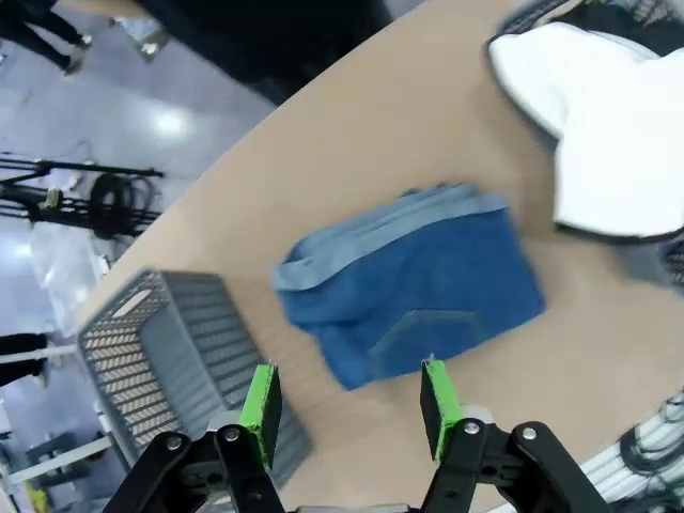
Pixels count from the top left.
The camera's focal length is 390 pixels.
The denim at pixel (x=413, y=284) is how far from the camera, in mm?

405

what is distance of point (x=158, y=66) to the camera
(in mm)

1714

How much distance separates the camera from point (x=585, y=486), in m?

0.067

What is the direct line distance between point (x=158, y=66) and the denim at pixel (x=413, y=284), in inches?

77.6

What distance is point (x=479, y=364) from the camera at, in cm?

40.9

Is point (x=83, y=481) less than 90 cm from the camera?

no

